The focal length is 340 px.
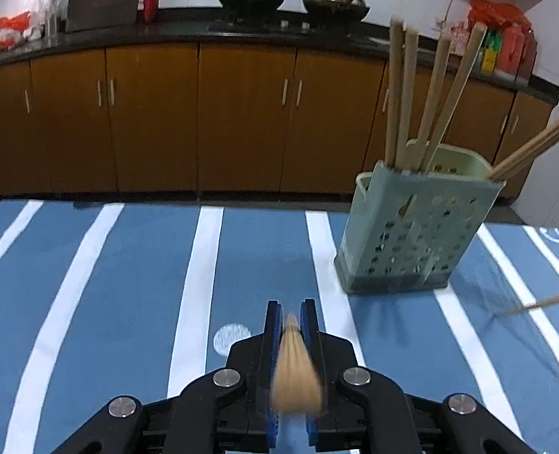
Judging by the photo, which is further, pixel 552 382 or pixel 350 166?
pixel 350 166

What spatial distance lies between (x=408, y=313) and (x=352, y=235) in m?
0.099

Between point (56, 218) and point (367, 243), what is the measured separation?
1.222 feet

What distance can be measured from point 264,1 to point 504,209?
1817mm

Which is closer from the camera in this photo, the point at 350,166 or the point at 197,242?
the point at 197,242

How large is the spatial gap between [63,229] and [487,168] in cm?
47.2

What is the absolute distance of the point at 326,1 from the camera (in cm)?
124.4

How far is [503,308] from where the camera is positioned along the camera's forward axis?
32.7 cm

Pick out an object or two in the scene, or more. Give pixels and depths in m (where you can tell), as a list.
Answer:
- chopstick (294, 380)
- green perforated holder (417, 235): 0.290 m
- table (101, 309): 0.277 m

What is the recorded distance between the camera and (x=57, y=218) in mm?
368

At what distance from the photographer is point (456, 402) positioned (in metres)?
0.062

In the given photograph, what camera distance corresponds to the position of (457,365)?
264 mm

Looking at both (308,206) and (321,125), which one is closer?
(321,125)

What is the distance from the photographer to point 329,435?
6.2cm

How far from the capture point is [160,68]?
3.772 feet

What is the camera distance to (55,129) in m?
1.206

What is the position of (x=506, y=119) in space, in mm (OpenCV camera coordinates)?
(1197, -572, 1438)

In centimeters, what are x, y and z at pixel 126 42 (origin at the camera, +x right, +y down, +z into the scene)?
(-59.1, -69.9, 105.9)
